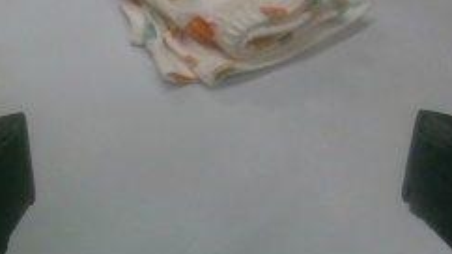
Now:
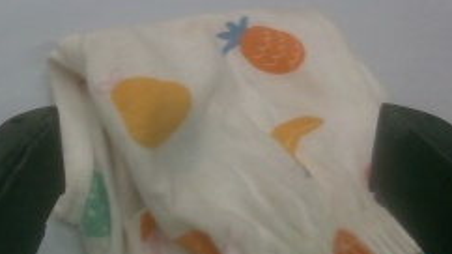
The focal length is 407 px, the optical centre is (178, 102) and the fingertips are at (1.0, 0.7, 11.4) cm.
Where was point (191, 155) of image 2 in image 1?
[191, 3]
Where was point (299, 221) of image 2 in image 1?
[242, 5]
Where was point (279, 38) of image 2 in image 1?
out of view
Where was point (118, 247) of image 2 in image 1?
[161, 41]
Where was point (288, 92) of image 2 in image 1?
out of view
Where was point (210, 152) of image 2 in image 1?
[201, 3]
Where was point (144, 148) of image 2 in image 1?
out of view
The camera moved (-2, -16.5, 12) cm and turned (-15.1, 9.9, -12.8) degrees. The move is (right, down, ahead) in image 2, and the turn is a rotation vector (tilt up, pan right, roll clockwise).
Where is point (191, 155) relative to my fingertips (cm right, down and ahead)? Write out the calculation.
Same point in image 1: (191, 3)
Lens distortion: small
Corrected for the turn = (191, 3) rotated by (15.1, -9.9, 12.8) degrees = (155, -124)
Shift in y = -124 - 155 = -279 px
Pixels from centre = -124 - 102 = -226 px
Depth = (focal length · move down - pixels from centre · move ahead) / shift = (407 · (-16.5) - (-226) · 12) / (-279) = (-6715.5 - (-2712)) / (-279) = -4003.5 / (-279) = 14.3 cm
Right of the camera = (x - centre x) · depth / focal length = (191 - 178) · 14.3 / 407 = 0.5 cm
Down from the camera = (y - centre y) · depth / focal length = (155 - 102) · 14.3 / 407 = 1.9 cm
Offset = (right, down, depth) - fingertips = (0.5, 1.9, 14.3) - (1.0, 0.7, 11.4) = (-0.5, 1.2, 2.9) cm
Between the fingers? no
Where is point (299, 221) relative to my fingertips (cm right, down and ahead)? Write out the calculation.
Same point in image 1: (242, 5)
Lens distortion: small
Corrected for the turn = (242, 5) rotated by (15.1, -9.9, 12.8) degrees = (208, -105)
Shift in y = -105 - 221 = -326 px
Pixels from centre = -105 - 102 = -207 px
Depth = (focal length · move down - pixels from centre · move ahead) / shift = (407 · (-16.5) - (-207) · 12) / (-326) = (-6715.5 - (-2484)) / (-326) = -4231.5 / (-326) = 13.0 cm
Right of the camera = (x - centre x) · depth / focal length = (299 - 178) · 13.0 / 407 = 3.9 cm
Down from the camera = (y - centre y) · depth / focal length = (221 - 102) · 13.0 / 407 = 3.8 cm
Offset = (right, down, depth) - fingertips = (3.9, 3.8, 13.0) - (1.0, 0.7, 11.4) = (2.9, 3.1, 1.6) cm
Between the fingers? no
